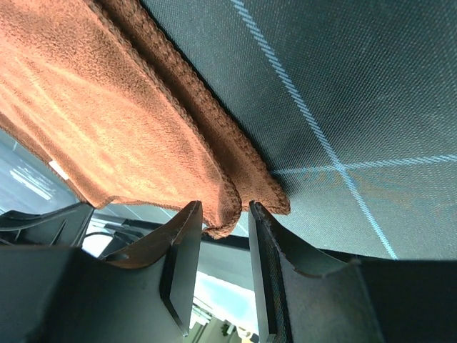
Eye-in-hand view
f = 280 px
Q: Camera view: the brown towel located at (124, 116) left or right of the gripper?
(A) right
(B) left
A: B
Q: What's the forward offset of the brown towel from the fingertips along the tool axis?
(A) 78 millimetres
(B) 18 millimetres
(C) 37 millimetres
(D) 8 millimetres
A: C
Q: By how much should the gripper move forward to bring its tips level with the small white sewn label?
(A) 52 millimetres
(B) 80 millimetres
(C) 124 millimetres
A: C
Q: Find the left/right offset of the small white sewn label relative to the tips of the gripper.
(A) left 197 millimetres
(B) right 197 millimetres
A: A
